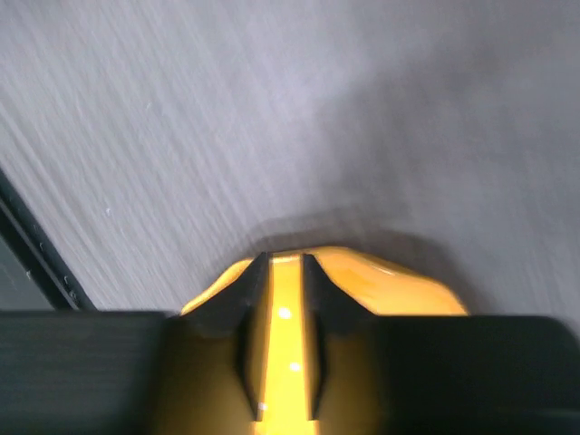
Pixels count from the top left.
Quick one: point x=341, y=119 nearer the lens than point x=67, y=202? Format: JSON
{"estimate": true}
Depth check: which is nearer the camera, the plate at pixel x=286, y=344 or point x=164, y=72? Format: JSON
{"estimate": "point x=164, y=72"}
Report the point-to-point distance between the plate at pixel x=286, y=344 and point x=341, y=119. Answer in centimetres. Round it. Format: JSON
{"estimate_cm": 14}
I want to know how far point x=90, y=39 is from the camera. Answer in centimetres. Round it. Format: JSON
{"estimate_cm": 18}
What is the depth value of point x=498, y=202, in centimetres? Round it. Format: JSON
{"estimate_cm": 17}
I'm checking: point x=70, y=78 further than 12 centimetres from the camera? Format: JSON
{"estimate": true}
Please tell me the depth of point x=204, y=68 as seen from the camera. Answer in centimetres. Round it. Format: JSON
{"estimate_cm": 17}
